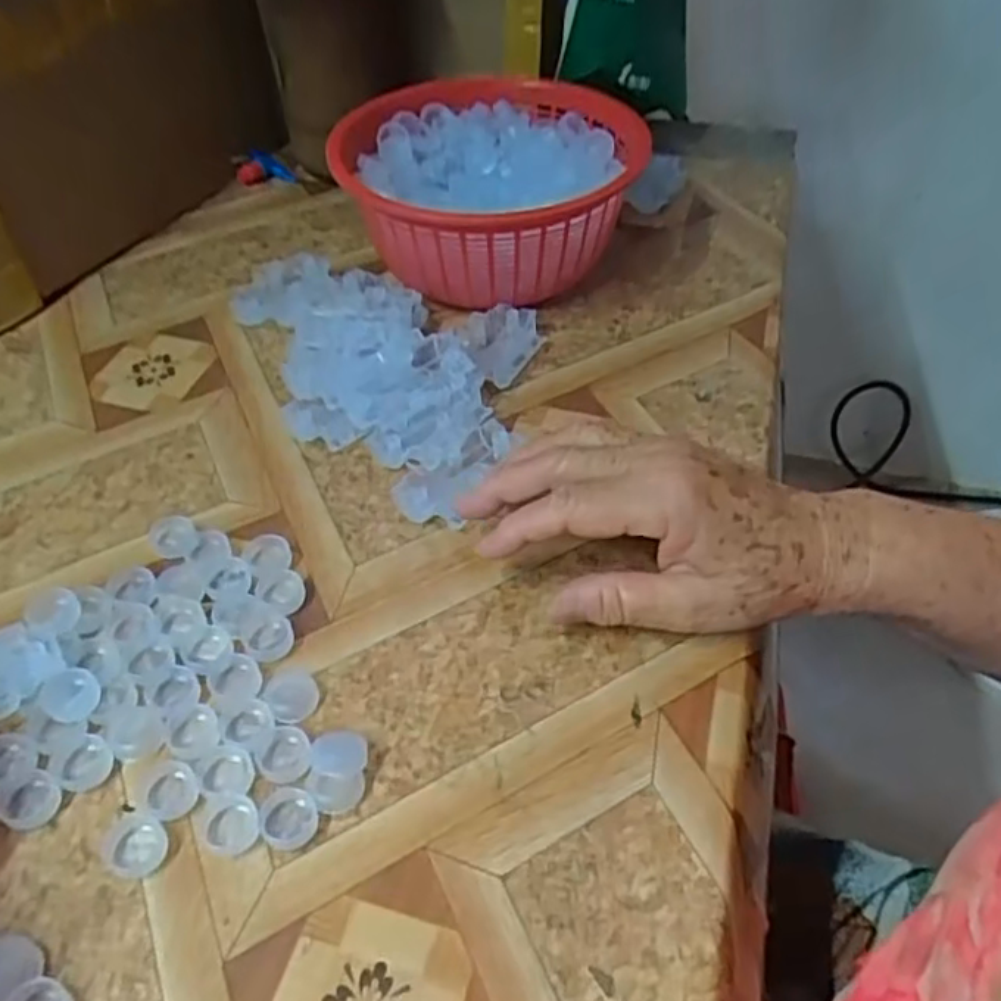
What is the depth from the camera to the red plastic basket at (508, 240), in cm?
53.6
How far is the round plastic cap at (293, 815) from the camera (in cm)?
31.4
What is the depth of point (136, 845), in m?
0.306
